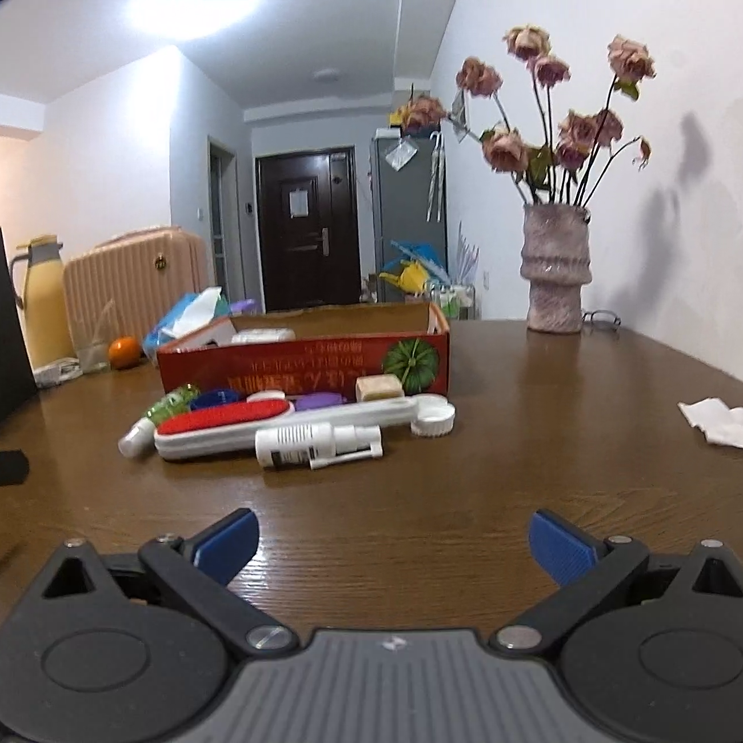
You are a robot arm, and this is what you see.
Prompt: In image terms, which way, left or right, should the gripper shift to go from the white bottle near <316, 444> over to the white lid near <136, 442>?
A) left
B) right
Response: A

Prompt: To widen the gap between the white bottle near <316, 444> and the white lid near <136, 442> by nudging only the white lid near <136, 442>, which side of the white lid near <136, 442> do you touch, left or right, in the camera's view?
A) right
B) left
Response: A

